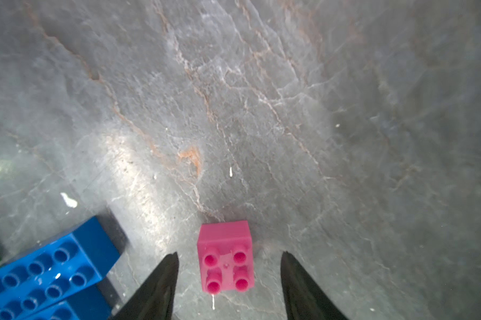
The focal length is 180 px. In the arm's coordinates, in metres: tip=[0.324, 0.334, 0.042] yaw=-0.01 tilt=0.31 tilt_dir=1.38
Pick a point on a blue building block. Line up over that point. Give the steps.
Blue building block: at (67, 265)
Going straight down, the gripper lands at: (230, 253)
Error right in the picture ~ -0.094 m
Error up in the picture ~ -0.008 m
Picture right, in the arm's axes = (cos(yaw), sin(yaw)) = (cos(-0.01), sin(-0.01)) = (1.000, -0.010)
Picture up, in the arm's axes = (-sin(yaw), cos(yaw)) = (0.010, 1.000)
Move = error right * picture right + error up * picture up = -0.094 * (1.000, -0.010) + (-0.008) * (0.010, 1.000) = (-0.094, -0.007) m
Goal = tip + move = (0.324, 0.334) + (-0.094, -0.007) = (0.230, 0.327) m
Length of the move = sqrt((-0.094)**2 + (-0.007)**2) = 0.094 m
Already lined up (within 0.02 m)? 0.094 >= 0.02, so no
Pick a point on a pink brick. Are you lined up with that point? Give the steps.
Pink brick: at (224, 241)
Going straight down, the gripper lands at: (230, 253)
Error right in the picture ~ -0.004 m
Error up in the picture ~ 0.005 m
Picture right, in the arm's axes = (cos(yaw), sin(yaw)) = (cos(-0.01), sin(-0.01)) = (1.000, -0.010)
Picture up, in the arm's axes = (-sin(yaw), cos(yaw)) = (0.010, 1.000)
Move = error right * picture right + error up * picture up = -0.004 * (1.000, -0.010) + 0.005 * (0.010, 1.000) = (-0.004, 0.005) m
Goal = tip + move = (0.324, 0.334) + (-0.004, 0.005) = (0.320, 0.339) m
Length of the move = sqrt((-0.004)**2 + 0.005**2) = 0.006 m
Lined up (within 0.02 m)? 0.006 < 0.02, so yes
